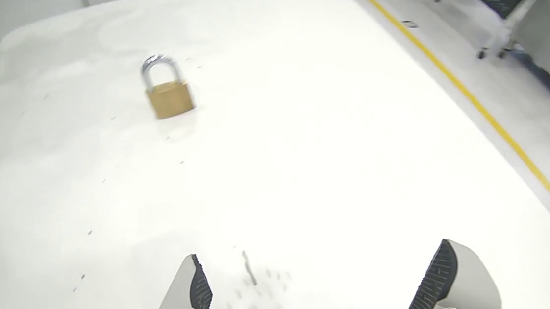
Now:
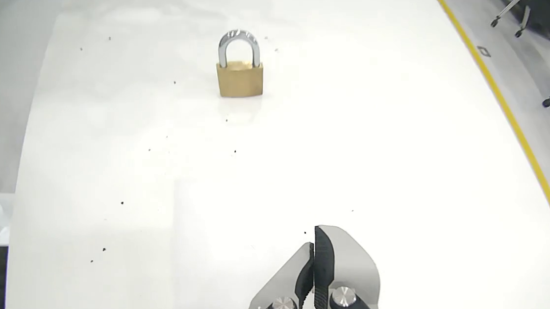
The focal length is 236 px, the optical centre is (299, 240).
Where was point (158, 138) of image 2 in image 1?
[109, 168]
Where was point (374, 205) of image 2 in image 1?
[318, 175]
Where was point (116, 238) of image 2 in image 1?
[90, 263]
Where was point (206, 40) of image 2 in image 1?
[132, 74]
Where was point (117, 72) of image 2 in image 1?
[60, 123]
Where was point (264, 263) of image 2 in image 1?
[229, 249]
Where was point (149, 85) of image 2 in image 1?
[91, 126]
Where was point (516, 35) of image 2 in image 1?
[436, 1]
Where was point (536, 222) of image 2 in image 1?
[475, 153]
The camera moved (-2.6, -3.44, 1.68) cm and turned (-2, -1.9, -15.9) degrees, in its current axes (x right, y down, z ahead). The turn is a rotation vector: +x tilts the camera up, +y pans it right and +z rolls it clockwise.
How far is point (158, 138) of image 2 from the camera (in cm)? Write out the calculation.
In image 1: (109, 168)
Lens distortion: too large to triangulate
Depth ≈ 21.7 cm
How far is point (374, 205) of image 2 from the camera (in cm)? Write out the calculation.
In image 1: (318, 175)
Lens distortion: small
Without the rotation = (318, 175) rotated by (2, 1.9, 15.9) degrees = (345, 175)
Shift in y = 175 − 205 = -30 px
Pixels from centre = 175 − 240 = -65 px
Depth = (focal length × move down − pixels from centre × move ahead) ÷ shift = (236 × (-3.44) − (-65) × 1.68) ÷ (-30) = (-811.84 − (-109.2)) ÷ (-30) = -702.64 ÷ (-30) = 23.4 cm
